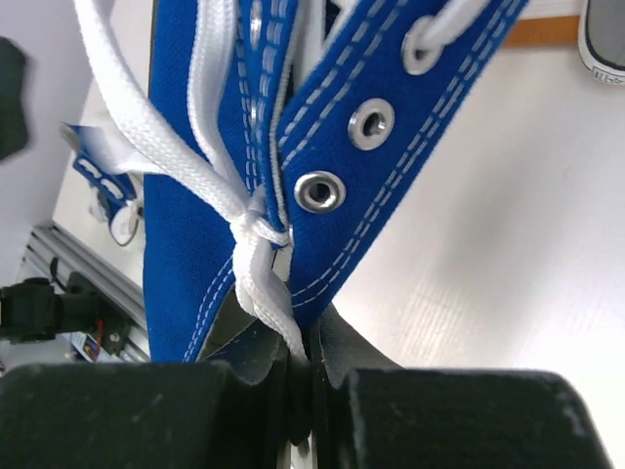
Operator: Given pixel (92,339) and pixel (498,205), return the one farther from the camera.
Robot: pixel (92,339)
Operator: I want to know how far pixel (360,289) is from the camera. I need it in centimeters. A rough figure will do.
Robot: 39cm
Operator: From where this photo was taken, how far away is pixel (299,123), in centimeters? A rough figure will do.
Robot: 7cm
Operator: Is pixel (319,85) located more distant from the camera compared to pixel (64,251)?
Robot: no
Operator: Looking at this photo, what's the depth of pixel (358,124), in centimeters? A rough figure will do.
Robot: 7cm
